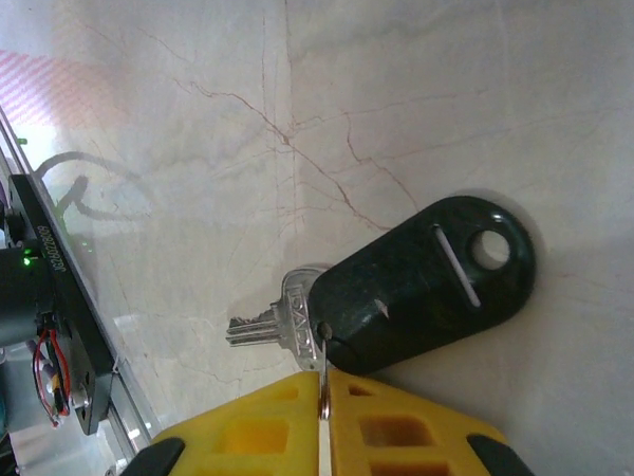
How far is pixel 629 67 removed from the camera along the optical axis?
51mm

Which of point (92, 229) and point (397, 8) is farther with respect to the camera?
point (92, 229)

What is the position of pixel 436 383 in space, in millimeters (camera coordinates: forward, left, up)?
(77, -22, -27)

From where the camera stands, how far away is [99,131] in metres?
0.187

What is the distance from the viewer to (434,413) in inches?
2.77

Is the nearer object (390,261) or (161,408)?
(390,261)

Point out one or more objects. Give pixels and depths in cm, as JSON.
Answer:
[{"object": "veined beige table", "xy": [427, 98], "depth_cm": 7.1}, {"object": "key", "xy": [422, 284], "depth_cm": 7.1}]

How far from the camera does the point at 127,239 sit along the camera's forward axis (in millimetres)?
180

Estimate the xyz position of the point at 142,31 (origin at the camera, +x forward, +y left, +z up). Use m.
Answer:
(0.144, 0.061, 0.072)

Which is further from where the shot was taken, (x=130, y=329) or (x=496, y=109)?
(x=130, y=329)

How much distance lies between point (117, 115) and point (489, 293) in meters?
0.162

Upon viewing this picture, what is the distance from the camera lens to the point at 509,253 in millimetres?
62

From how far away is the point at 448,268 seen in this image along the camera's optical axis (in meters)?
0.068

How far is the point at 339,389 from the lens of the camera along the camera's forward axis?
7.9 centimetres

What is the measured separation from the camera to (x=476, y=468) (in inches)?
2.21

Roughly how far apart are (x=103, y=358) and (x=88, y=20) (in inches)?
6.48

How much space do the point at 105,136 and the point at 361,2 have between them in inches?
5.78

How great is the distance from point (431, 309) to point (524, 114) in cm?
3.4
